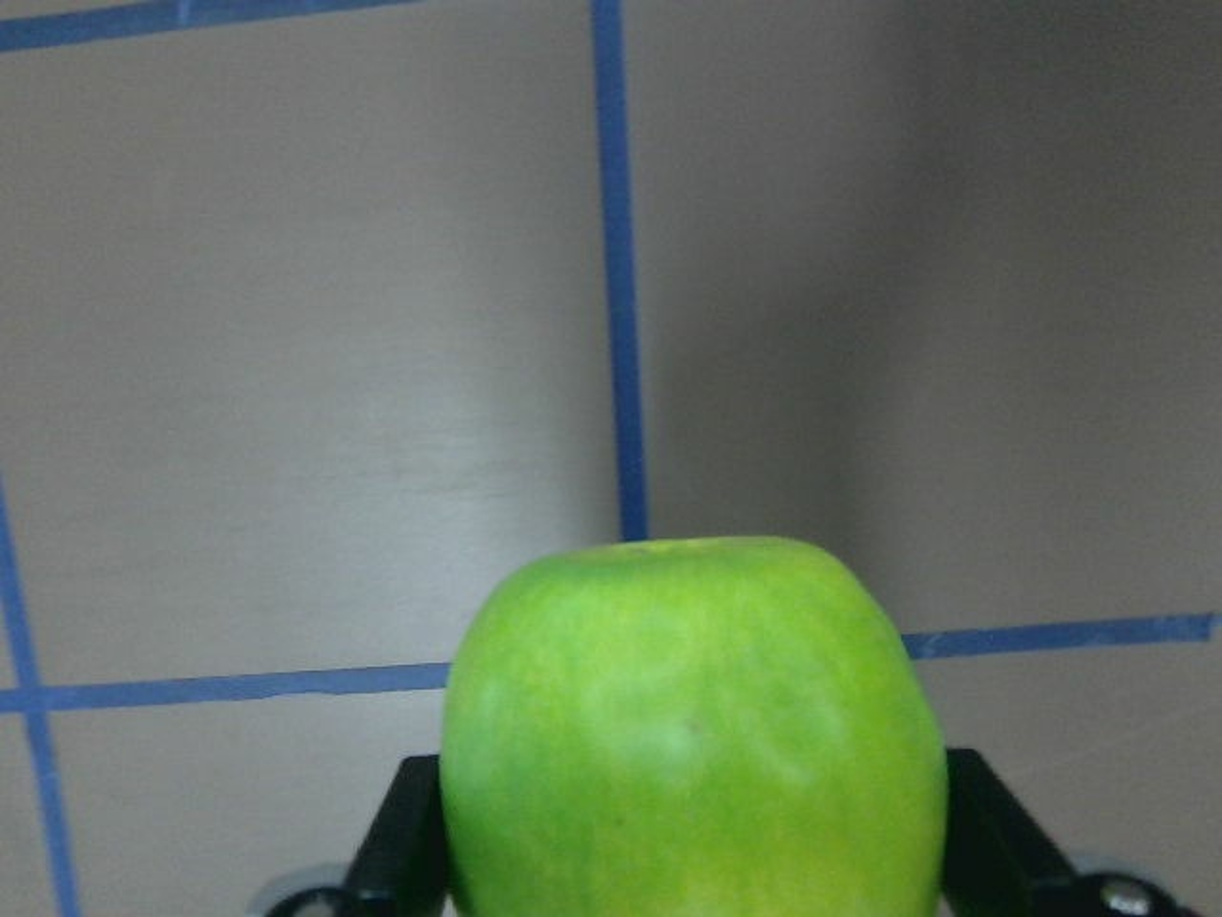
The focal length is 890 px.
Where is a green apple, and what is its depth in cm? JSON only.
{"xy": [690, 730], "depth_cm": 11.3}
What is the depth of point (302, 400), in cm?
32.8
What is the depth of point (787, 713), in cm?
11.5
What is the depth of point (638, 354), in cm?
32.0
